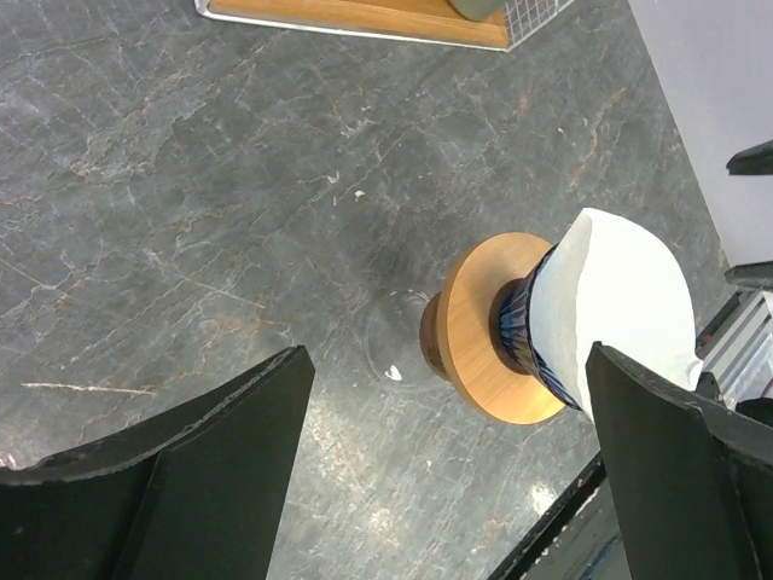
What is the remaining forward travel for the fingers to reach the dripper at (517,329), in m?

Around 0.081 meters.

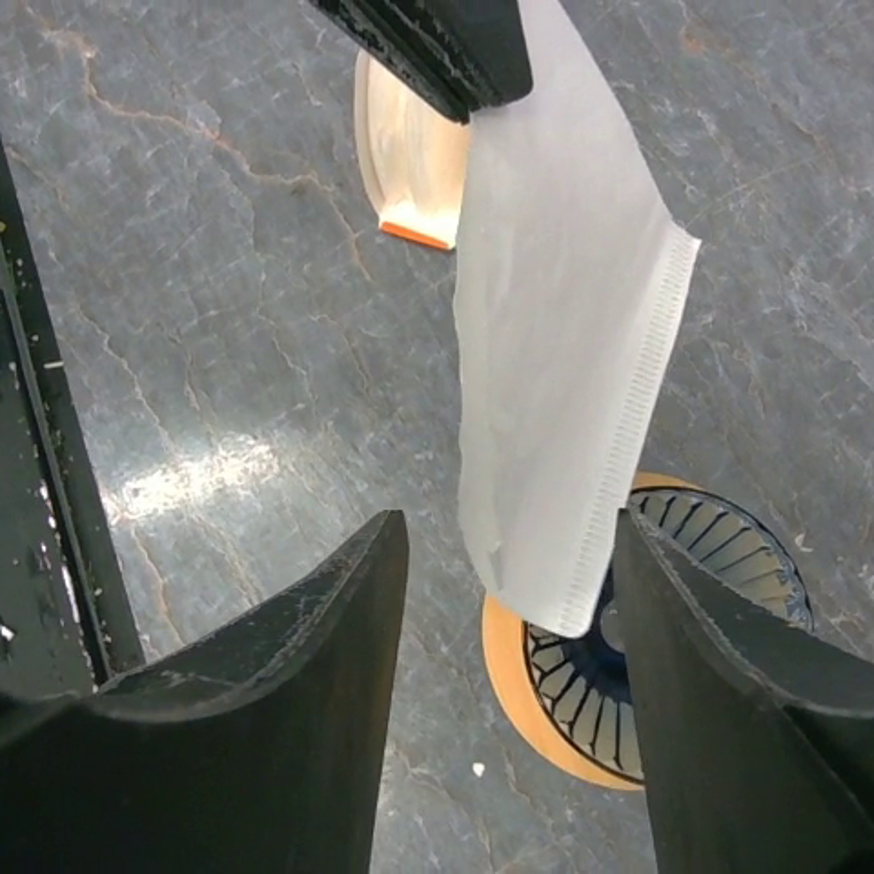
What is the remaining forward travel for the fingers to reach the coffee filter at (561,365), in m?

Around 0.032 meters.

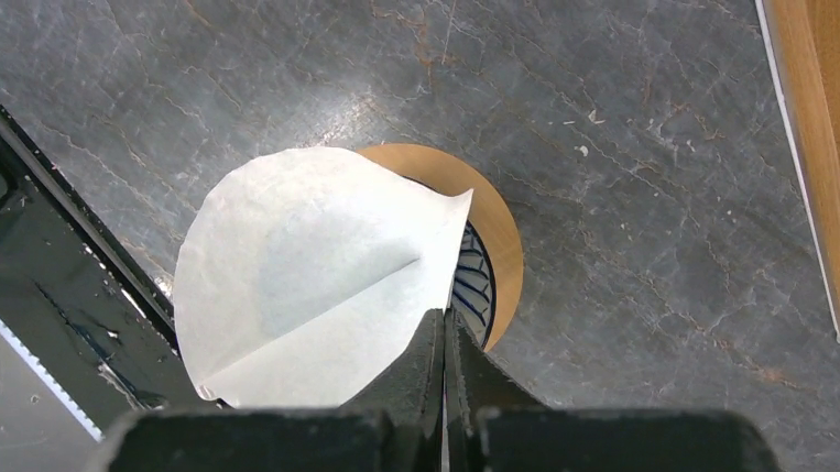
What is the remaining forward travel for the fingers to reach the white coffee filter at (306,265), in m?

Around 0.018 meters.

